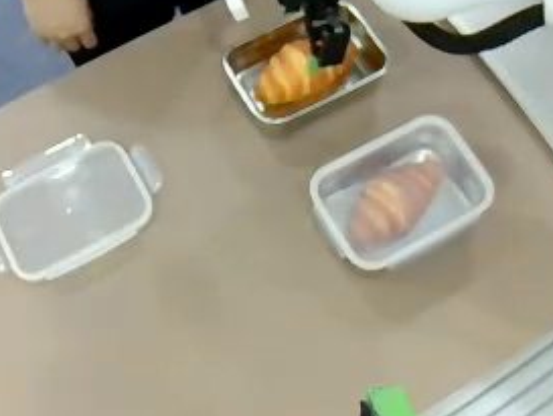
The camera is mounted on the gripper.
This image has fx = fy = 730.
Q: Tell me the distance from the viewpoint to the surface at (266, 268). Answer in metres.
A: Around 0.840 metres.
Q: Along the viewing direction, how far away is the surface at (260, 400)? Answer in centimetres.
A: 78.0 centimetres or so.
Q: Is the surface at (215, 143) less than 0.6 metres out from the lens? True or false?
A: false
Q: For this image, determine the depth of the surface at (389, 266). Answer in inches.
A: Depth: 30.7 inches.
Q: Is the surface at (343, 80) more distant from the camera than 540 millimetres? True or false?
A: true
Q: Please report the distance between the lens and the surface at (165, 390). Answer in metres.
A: Around 0.783 metres.
